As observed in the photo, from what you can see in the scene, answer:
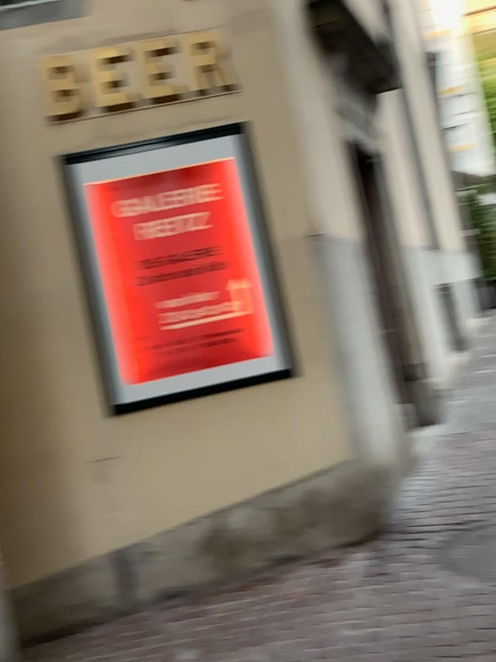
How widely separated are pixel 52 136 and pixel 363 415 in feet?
7.60

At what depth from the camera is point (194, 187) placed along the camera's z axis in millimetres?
4733

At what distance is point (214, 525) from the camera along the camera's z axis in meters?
4.66

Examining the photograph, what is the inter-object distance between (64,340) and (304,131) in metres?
1.75

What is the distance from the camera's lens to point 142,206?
4.74m

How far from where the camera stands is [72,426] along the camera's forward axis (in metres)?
4.65

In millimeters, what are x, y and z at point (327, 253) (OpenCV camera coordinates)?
(445, -428, 4664)

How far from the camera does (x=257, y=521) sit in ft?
15.3

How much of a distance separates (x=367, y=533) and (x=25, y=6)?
3480mm

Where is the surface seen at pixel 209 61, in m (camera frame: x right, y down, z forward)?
(-0.21, -1.50, 4.64)

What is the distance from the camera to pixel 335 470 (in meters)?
4.70

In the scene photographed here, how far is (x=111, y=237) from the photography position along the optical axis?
4734 mm

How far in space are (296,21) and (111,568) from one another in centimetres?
319

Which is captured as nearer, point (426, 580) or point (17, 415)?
point (426, 580)

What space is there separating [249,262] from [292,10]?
4.84 ft

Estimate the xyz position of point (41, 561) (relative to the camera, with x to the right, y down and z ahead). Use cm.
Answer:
(-110, 122, 465)

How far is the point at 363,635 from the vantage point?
3.54 m

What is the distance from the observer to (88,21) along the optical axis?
4634mm

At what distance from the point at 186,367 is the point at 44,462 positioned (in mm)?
901
